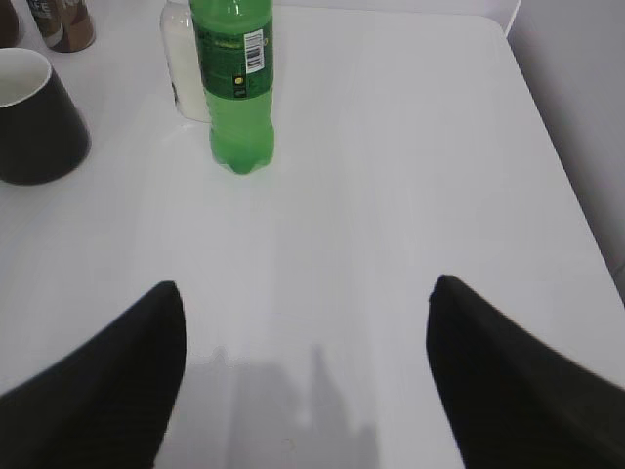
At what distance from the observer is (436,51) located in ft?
1.882

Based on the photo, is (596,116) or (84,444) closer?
(84,444)

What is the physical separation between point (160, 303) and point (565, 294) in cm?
37.6

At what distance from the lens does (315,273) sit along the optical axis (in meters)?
0.393

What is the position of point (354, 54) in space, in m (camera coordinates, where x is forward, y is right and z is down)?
(0.564, 0.047, -0.191)

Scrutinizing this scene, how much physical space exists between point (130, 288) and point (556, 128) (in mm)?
473

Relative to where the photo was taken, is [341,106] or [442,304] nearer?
[442,304]

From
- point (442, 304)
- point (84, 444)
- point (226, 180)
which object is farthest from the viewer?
point (226, 180)

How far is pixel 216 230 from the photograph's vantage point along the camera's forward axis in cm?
41.2

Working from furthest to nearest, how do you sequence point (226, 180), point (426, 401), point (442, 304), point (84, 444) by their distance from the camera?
point (226, 180) → point (426, 401) → point (442, 304) → point (84, 444)

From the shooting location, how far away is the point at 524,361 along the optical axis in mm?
83

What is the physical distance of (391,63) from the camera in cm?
55.6

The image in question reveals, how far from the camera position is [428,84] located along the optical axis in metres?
0.538

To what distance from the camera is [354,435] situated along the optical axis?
32.2cm

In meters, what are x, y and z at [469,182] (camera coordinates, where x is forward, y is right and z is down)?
(0.457, 0.147, -0.033)

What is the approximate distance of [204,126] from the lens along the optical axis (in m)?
0.483

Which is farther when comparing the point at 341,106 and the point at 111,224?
the point at 341,106

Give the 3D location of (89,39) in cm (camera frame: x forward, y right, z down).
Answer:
(54.8, -25.5, -20.1)

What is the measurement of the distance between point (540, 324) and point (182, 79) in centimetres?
37.1

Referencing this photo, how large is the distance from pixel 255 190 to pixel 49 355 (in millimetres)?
206

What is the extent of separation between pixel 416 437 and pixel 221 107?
28.2 centimetres

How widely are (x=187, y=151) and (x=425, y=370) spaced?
0.291 m

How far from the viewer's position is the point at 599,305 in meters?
0.390
